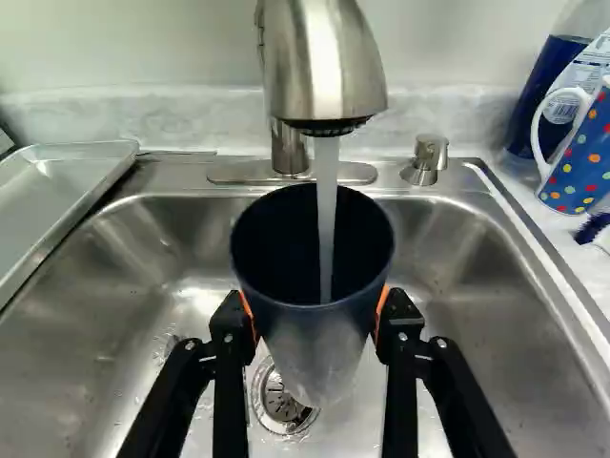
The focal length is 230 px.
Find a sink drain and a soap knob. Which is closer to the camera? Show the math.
Sink drain: pixel (281, 396), depth ~ 34.9 cm
Soap knob: pixel (428, 157), depth ~ 30.8 cm
Compare the depths: 30.8 < 34.9
Closer to the camera: soap knob
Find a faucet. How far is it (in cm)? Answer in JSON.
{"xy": [324, 67], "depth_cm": 8.3}
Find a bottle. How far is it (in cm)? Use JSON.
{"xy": [538, 92], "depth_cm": 27.3}
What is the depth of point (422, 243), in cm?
34.8
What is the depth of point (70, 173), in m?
0.345
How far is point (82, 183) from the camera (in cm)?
32.3
